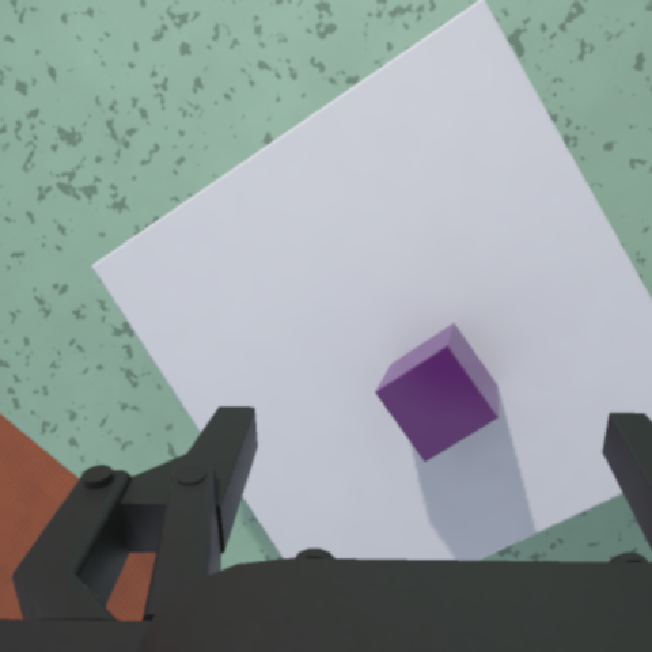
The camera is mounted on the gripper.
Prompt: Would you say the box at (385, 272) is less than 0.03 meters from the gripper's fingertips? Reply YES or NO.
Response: NO

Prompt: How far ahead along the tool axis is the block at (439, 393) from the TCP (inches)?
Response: approx. 1.5 inches

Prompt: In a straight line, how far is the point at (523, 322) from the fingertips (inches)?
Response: approx. 2.9 inches

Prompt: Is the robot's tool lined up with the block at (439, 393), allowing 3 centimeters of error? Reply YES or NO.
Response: YES

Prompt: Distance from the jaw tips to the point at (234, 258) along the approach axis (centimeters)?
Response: approx. 8.3 centimeters

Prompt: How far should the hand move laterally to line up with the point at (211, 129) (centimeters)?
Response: 8.4 centimeters to the left

